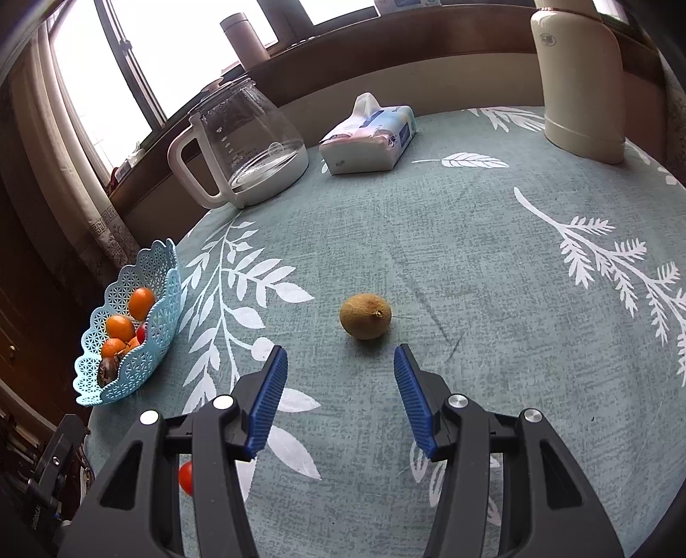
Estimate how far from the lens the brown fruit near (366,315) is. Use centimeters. 14.1cm.
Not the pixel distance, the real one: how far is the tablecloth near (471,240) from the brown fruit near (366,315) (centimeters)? Roughly 9.7cm in a straight line.
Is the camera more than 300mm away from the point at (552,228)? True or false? False
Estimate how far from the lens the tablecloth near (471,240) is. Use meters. 0.170m from the camera.
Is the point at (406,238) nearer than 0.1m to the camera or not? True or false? False
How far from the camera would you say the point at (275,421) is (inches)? Roughly 5.5in.
